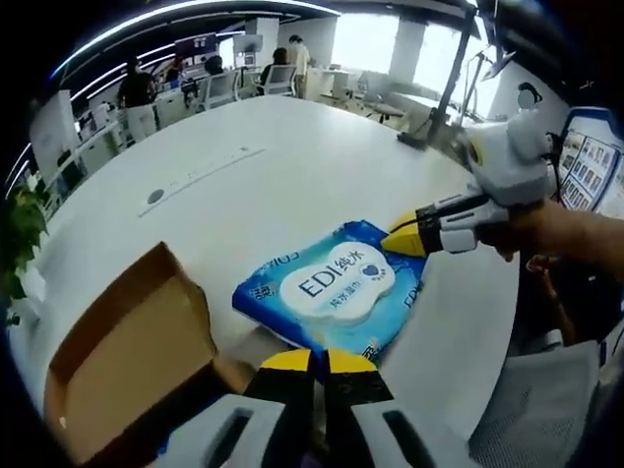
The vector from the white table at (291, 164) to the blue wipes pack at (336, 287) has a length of 28.7 cm.
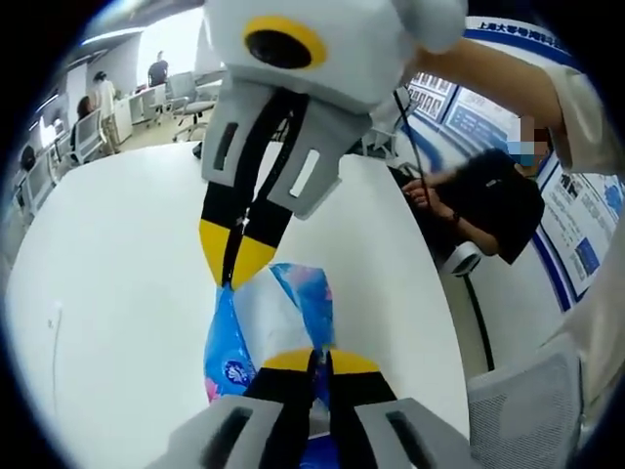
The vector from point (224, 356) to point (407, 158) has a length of 254.3 cm.
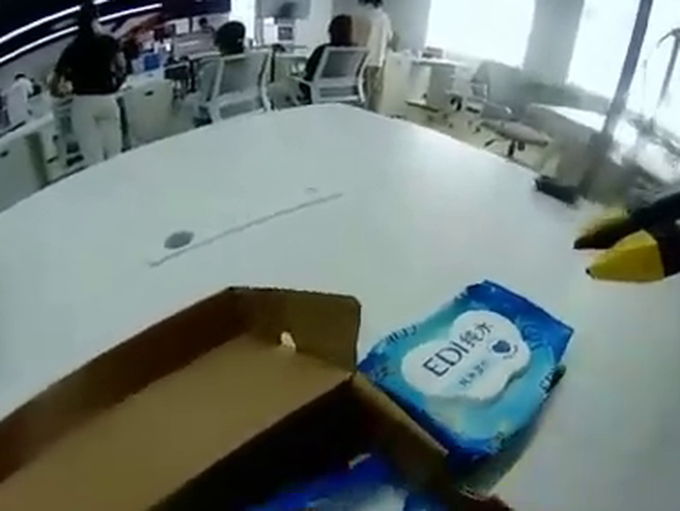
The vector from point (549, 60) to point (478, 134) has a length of 139.1 cm.
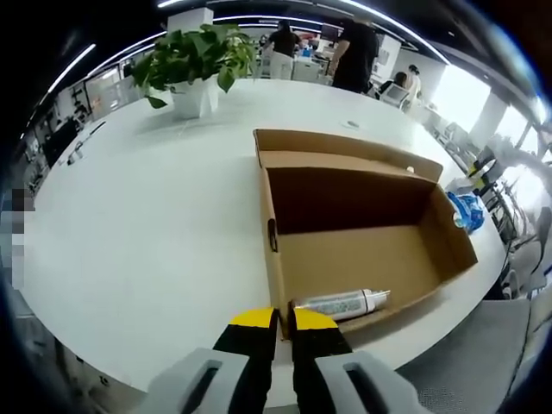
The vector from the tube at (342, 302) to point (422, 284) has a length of 16.6 cm.
